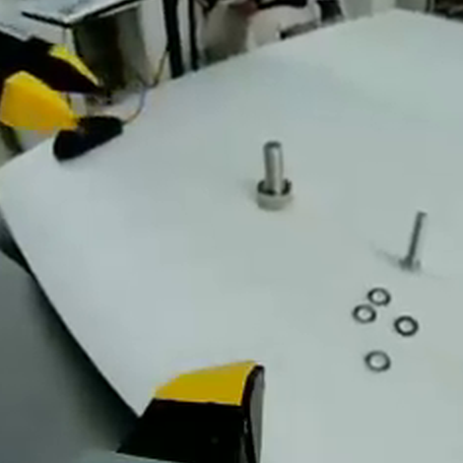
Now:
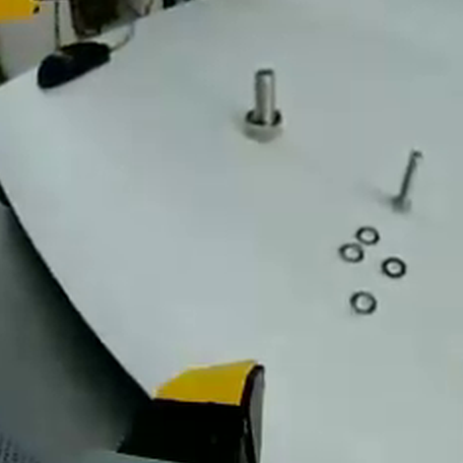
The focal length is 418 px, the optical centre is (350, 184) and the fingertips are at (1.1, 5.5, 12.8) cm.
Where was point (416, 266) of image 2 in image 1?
[428, 323]
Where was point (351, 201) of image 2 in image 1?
[361, 264]
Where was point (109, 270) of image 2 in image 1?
[130, 335]
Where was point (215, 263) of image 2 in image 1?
[232, 328]
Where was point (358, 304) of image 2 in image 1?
[372, 362]
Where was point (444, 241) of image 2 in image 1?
[456, 296]
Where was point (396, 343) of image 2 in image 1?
[408, 396]
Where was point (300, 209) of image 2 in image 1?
[313, 275]
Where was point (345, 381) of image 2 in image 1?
[360, 433]
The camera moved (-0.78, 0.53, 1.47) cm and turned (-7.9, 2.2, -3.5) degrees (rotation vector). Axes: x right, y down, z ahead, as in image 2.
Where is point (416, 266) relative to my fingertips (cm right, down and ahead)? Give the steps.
Match in image 1: (428, 323)
Lens distortion: too large to triangulate
Depth ≈ 31.2 cm
Right of the camera ≈ 5.1 cm
Down from the camera ≈ 6.3 cm
From the fingertips = (right, down, depth) − fingertips = (5.1, 6.3, 31.2) − (1.1, 5.5, 12.8) = (4.0, 0.8, 18.4) cm
Between the fingers? no
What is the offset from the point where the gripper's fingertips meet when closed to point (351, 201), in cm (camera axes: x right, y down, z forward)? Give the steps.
Match in image 1: (361, 264)
Lens distortion: small
Corrected for the turn = (361, 264) rotated by (7.9, -2.2, 3.5) degrees = (342, 205)
Parallax in x = 342 − 351 = -9 px, too small to triangulate
Depth ≈ 35.4 cm
Right of the camera = (x − centre x) × depth ÷ focal length = (351 − 350) × 35.4 ÷ 418 = 0.1 cm
Down from the camera = (y − centre y) × depth ÷ focal length = (201 − 184) × 35.4 ÷ 418 = 1.4 cm
From the fingertips = (right, down, depth) − fingertips = (0.1, 1.4, 35.4) − (1.1, 5.5, 12.8) = (-1.0, -4.1, 22.6) cm
Between the fingers? no
